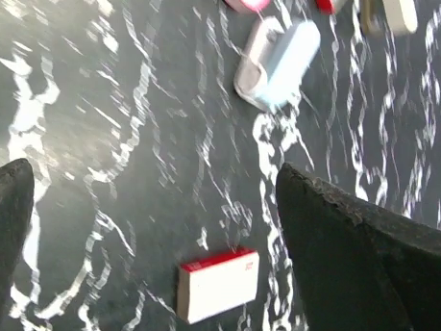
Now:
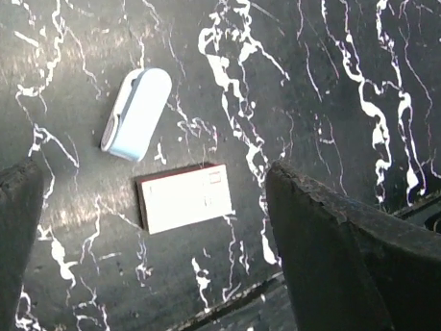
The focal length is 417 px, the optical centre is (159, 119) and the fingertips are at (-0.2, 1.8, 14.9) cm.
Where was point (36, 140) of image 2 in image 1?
[100, 229]
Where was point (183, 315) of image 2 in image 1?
out of view
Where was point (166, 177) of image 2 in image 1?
[212, 268]
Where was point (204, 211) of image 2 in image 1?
[235, 299]
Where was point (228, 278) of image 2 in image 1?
out of view
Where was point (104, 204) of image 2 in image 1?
[148, 291]
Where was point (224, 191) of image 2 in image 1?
[253, 280]
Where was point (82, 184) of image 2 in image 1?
[133, 272]
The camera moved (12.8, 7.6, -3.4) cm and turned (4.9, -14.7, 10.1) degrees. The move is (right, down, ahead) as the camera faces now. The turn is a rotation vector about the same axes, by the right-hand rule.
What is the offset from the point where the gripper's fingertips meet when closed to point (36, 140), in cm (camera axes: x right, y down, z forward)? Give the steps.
Match in image 1: (100, 229)
Lens distortion: small
With the camera's turn undone = (100, 229) rotated by (-4.9, 14.7, -10.1) degrees = (231, 268)
Parallax in x = 231 - 36 = 195 px
Pixels from centre = 231 - 159 = 72 px
Depth = (focal length * move right - pixels from centre * move ahead) / parallax = (417 * 12.8 - 72 * (-3.4)) / 195 = (5337.6 - (-244.8)) / 195 = 5582.4 / 195 = 28.6 cm
Right of the camera = (x - centre x) * depth / focal length = (36 - 159) * 28.6 / 417 = -8.4 cm
Down from the camera = (y - centre y) * depth / focal length = (140 - 119) * 28.6 / 417 = 1.4 cm
From the fingertips = (right, down, depth) - fingertips = (-8.4, 1.4, 28.6) - (-0.2, 1.8, 14.9) = (-8.2, -0.4, 13.7) cm
Would closing now pinch that exact spot? no
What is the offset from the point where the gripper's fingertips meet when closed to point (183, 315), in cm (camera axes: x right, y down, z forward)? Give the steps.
Match in image 1: out of view, so can't triangulate
Depth by eye: about 32.3 cm
Right of the camera = (x - centre x) * depth / focal length = (183 - 159) * 32.3 / 417 = 1.9 cm
Down from the camera = (y - centre y) * depth / focal length = (315 - 119) * 32.3 / 417 = 15.2 cm
From the fingertips = (right, down, depth) - fingertips = (1.9, 15.2, 32.3) - (-0.2, 1.8, 14.9) = (2.1, 13.4, 17.4) cm
Would closing now pinch that exact spot? no
